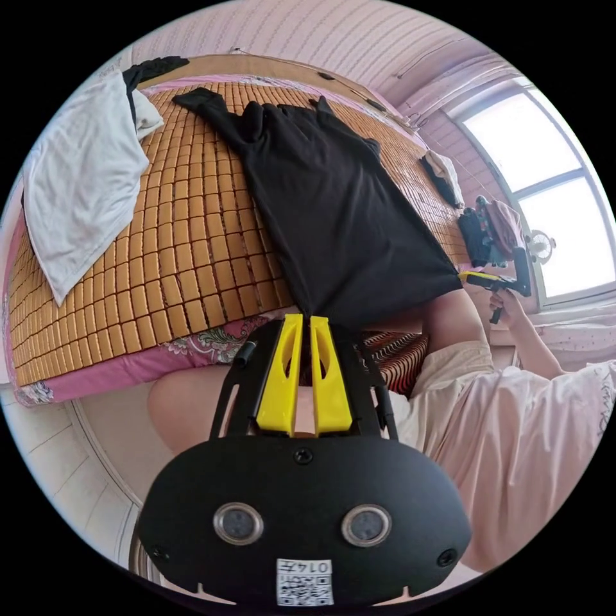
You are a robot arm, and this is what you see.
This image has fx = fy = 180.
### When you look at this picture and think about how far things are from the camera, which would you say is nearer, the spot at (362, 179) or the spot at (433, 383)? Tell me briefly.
The spot at (433, 383), I think.

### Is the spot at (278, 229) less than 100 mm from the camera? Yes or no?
No

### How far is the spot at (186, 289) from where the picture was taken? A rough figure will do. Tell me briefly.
About 219 mm.

